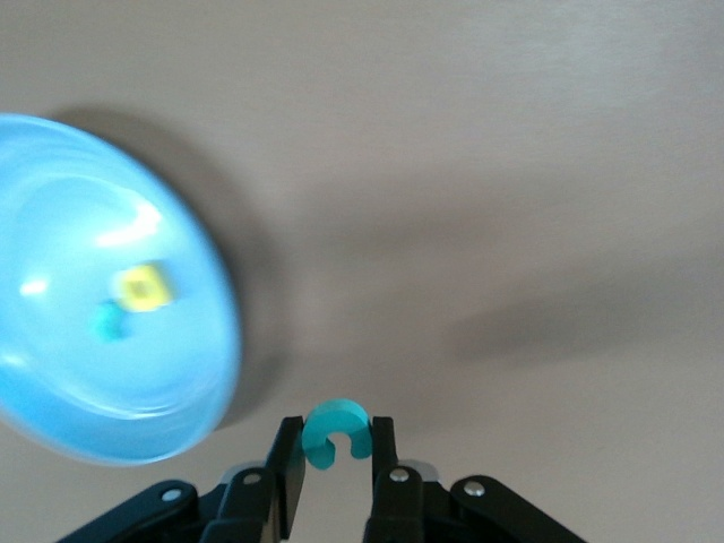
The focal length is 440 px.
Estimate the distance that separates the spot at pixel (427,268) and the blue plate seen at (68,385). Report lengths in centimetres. My estimate is 24.0 cm.
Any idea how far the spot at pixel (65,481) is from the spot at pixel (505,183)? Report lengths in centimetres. Looks like 37.2 cm.
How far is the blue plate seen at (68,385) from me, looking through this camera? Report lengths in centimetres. I'd say 27.6 cm.
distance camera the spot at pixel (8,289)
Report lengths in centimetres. It's 26.1 cm away.
